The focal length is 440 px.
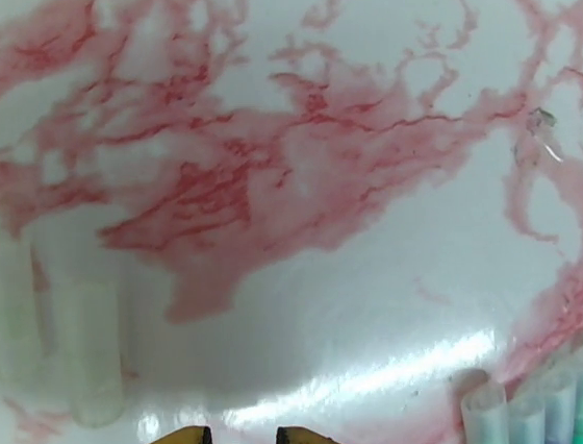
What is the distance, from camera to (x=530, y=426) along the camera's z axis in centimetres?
12.2

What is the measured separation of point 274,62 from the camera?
0.100 metres

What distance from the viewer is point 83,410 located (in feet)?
0.343

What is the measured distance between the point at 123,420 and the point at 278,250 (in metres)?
0.064

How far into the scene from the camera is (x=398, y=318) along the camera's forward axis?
11.5 centimetres

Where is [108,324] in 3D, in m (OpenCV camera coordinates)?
(-0.046, 0.026, 0.102)

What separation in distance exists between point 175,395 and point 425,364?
7.1 centimetres

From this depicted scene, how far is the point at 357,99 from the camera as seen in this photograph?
10.5cm

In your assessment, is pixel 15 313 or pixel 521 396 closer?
pixel 15 313

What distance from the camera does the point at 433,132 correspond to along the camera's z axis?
0.109 m

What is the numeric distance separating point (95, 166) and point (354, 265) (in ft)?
0.223

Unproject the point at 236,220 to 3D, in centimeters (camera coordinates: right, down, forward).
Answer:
(-1.3, 0.0, 10.4)

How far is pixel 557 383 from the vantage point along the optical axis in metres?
0.130

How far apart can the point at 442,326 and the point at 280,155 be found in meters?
0.066

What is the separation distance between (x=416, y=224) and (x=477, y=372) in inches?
2.14

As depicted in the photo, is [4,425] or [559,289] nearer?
[4,425]

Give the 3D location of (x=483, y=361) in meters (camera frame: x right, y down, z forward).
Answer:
(0.061, 0.043, 0.123)

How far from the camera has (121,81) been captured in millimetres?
94

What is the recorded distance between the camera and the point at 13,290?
97 mm

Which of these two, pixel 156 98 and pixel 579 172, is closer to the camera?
pixel 156 98

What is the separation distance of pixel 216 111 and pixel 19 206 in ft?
0.179
